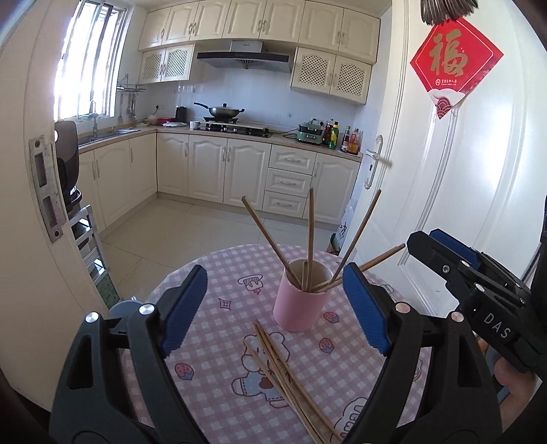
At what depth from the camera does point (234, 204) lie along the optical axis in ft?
6.802

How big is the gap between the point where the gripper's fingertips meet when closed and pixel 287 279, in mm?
170

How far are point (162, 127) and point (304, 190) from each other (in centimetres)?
159.6

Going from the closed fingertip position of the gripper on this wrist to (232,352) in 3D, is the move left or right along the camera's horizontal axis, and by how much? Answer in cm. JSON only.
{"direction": "left", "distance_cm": 6.4}

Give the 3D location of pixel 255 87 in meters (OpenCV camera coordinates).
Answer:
(-0.217, -1.338, 2.026)

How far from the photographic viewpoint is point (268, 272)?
442mm

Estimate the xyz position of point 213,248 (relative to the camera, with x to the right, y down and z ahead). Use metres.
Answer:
(-0.473, 0.288, 1.552)

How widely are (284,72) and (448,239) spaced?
231.6 centimetres

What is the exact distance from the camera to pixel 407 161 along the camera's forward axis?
0.623 meters

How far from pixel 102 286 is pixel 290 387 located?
0.943m

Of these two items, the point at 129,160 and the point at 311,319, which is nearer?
the point at 311,319

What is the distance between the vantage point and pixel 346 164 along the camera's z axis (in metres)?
1.776

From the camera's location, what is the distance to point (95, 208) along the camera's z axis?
116.8 centimetres

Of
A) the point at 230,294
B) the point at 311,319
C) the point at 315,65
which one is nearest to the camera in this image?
the point at 311,319

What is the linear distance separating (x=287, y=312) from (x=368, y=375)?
18.1cm

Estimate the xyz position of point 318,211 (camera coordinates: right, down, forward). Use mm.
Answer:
(413, 14, 2008)

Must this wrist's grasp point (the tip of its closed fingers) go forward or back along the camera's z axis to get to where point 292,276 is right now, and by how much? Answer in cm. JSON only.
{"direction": "forward", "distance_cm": 17.7}

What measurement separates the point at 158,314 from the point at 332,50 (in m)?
2.150

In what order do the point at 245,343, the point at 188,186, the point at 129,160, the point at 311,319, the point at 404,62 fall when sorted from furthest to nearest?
1. the point at 188,186
2. the point at 129,160
3. the point at 404,62
4. the point at 311,319
5. the point at 245,343

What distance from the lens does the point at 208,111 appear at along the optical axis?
2161 millimetres

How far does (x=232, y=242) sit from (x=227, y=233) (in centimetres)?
12.9

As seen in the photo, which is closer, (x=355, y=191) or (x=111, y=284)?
(x=111, y=284)

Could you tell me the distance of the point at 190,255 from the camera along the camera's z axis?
55.97 inches

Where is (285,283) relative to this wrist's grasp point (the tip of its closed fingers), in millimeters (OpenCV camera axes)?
(15, 70, 158)

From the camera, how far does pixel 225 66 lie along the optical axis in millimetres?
1870

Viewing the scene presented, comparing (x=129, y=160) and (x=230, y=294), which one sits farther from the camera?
(x=129, y=160)

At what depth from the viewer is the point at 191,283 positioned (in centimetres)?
9.5
